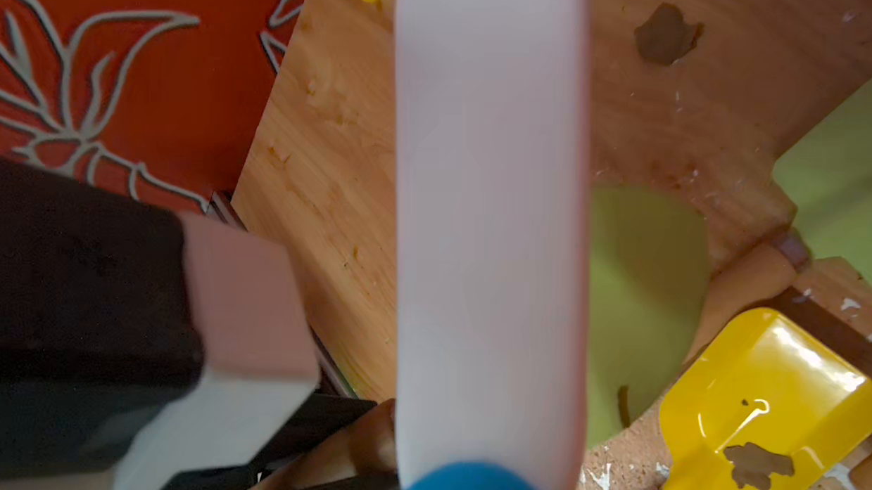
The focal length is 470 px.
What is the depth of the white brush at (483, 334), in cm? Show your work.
Physical span: about 2.9 cm
Opposite edges: (398, 334), (588, 335)
Apparent span = sqrt((588 - 398)^2 + (335 - 334)^2) = 190 px
Distance = focal length * physical span / apparent span = 470 * 2.9 / 190 = 7.2 cm
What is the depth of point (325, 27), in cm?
45.0
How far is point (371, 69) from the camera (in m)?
0.411
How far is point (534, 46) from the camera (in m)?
0.066
